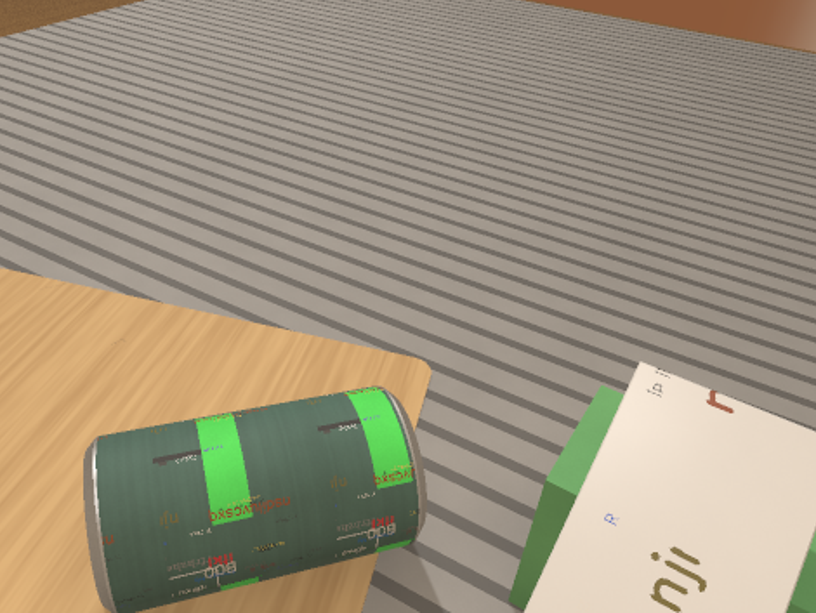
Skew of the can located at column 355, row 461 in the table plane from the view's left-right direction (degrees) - 20 degrees
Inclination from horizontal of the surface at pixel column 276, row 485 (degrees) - 37 degrees
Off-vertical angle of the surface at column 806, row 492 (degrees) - 57 degrees
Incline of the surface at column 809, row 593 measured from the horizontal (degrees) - 0 degrees
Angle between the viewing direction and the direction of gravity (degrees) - 54 degrees
